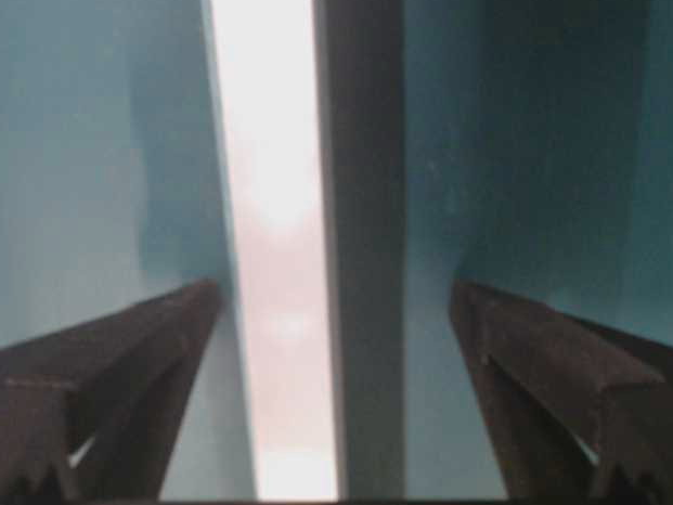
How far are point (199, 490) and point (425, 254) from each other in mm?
90

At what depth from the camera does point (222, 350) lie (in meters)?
0.17

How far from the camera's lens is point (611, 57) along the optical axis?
145 mm

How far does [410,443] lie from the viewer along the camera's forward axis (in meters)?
0.18

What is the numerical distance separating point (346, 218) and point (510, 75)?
46 mm

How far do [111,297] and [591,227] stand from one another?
11.3 centimetres

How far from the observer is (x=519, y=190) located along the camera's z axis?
156mm

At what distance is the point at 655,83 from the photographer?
146 millimetres

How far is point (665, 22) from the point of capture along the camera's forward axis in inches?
5.61

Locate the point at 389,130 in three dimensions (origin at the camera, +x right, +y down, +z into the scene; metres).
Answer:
(0.011, -0.026, 0.152)

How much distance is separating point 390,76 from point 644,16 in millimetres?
52

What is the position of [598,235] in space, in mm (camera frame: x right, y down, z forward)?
(59, -4, 158)

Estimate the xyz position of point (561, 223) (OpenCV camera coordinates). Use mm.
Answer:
(50, -6, 157)

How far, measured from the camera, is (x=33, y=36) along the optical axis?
15.0cm

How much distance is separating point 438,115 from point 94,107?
0.07m

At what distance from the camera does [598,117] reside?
0.15 meters

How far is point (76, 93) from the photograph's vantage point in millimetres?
153

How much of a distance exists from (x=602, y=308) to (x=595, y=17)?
0.06m
